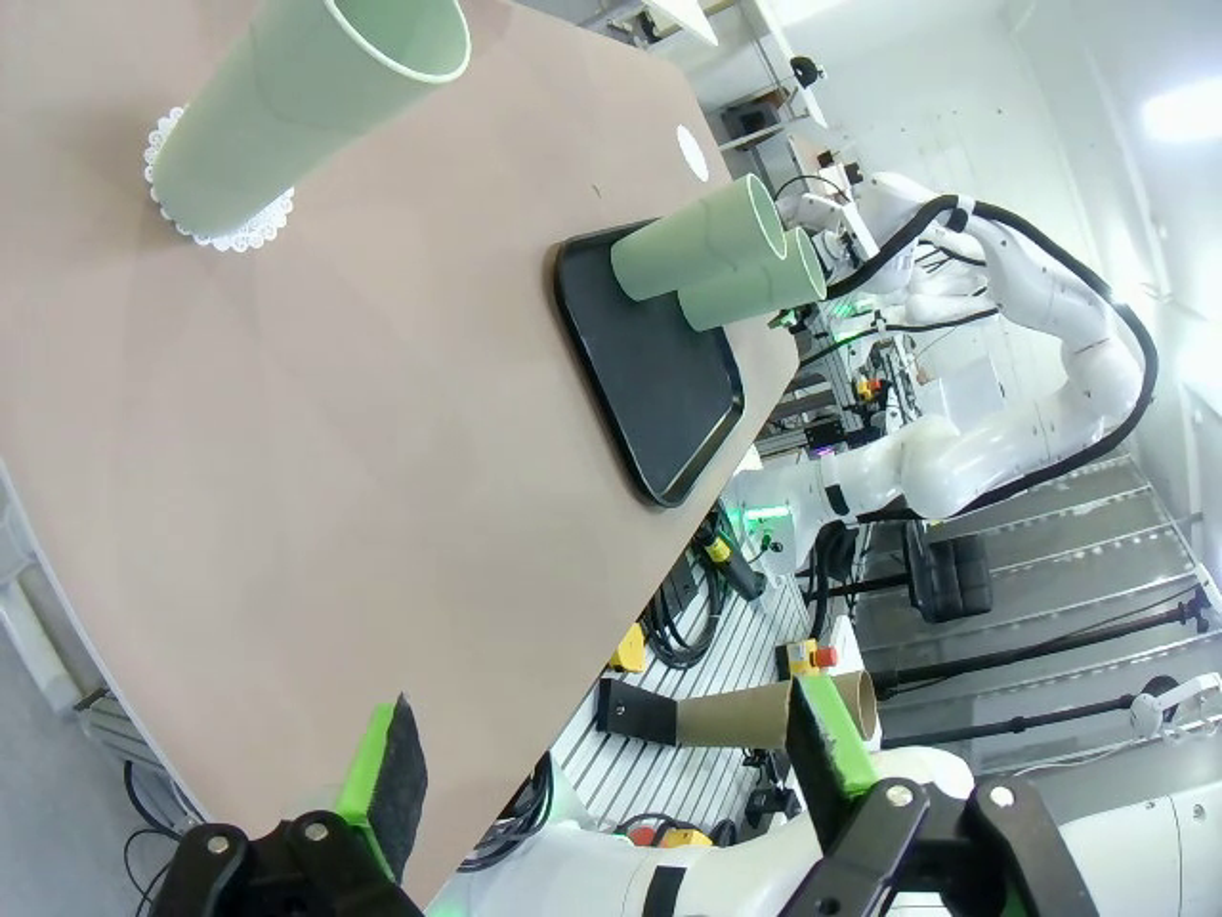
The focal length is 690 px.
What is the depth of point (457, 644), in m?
0.391
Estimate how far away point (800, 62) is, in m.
2.986
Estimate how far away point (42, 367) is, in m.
0.219
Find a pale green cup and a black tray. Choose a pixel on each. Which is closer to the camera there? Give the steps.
Pale green cup: at (728, 230), depth ≈ 58.0 cm
Black tray: at (663, 377), depth ≈ 70.4 cm
Compare the depths: 58.0 < 70.4
Closer to the camera: pale green cup
